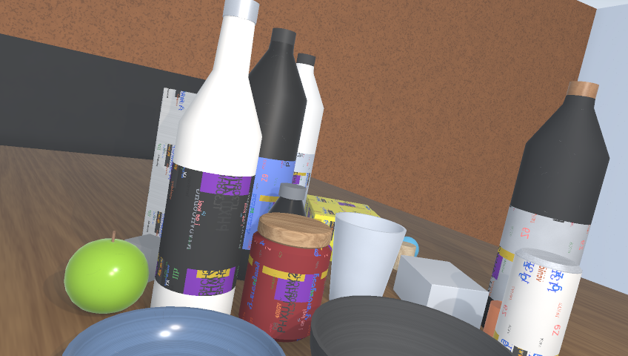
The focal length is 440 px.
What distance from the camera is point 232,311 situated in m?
0.456

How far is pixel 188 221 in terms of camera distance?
376 millimetres

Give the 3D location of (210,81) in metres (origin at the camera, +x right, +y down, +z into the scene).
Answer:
(-0.090, -0.084, 0.381)

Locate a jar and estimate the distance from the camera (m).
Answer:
[286, 274], 0.399 m

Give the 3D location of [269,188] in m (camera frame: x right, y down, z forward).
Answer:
(-0.054, 0.012, 0.531)

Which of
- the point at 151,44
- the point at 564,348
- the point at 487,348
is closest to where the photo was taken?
the point at 487,348

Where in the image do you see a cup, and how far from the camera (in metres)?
(363, 254), 0.491 metres

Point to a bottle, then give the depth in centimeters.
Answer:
[212, 177], 37.1 centimeters

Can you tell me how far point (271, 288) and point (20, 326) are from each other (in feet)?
0.679

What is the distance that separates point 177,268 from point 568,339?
0.496m

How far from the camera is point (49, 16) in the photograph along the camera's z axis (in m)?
2.448

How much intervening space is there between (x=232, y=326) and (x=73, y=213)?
1.448 feet

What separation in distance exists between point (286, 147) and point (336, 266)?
15.4 centimetres

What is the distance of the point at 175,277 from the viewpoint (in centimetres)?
38.3

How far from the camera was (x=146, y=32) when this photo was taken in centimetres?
264.6

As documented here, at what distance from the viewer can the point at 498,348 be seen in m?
0.344

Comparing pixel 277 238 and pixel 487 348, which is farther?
pixel 277 238

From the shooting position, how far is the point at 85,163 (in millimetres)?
1068

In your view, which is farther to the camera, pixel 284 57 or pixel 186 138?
pixel 284 57

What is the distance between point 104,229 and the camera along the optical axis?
628 mm
